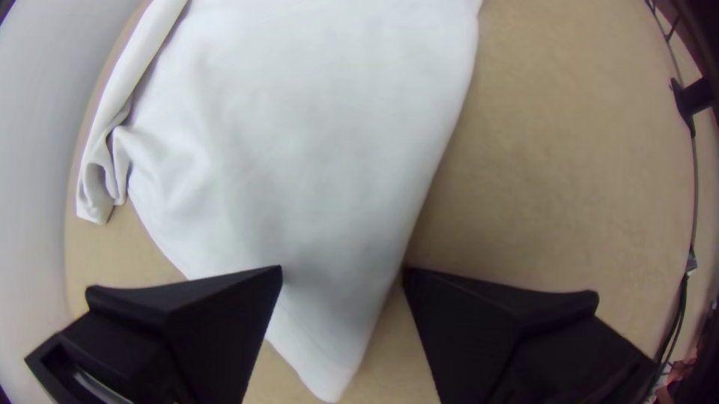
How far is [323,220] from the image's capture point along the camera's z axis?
0.13m

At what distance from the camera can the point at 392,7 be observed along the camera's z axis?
0.12 metres

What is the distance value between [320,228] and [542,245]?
0.374 feet

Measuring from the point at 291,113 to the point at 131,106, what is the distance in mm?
193

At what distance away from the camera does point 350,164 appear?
0.407 ft

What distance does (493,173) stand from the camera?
0.11 m

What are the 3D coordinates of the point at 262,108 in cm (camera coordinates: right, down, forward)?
(-4.6, -5.7, 13.7)

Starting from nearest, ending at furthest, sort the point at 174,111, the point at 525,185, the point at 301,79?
1. the point at 525,185
2. the point at 301,79
3. the point at 174,111

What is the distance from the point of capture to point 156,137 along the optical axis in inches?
6.36

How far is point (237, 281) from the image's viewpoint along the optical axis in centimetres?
7.2

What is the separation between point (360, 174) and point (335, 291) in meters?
0.06

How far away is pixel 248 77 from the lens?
0.463 ft

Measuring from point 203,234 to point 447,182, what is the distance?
0.14 meters

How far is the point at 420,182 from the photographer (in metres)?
0.12

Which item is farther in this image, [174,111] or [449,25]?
[174,111]

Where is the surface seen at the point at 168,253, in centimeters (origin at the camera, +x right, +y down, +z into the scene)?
(-12.5, 3.3, 15.4)

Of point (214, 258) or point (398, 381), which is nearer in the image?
point (398, 381)

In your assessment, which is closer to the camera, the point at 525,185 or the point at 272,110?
the point at 525,185

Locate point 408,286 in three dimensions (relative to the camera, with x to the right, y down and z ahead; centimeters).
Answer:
(3.0, 3.6, 11.1)

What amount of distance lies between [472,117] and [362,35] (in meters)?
0.08

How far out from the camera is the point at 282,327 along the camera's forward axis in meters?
0.13

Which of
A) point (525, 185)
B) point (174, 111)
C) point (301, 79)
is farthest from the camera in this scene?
point (174, 111)

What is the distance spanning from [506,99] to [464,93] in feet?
0.08
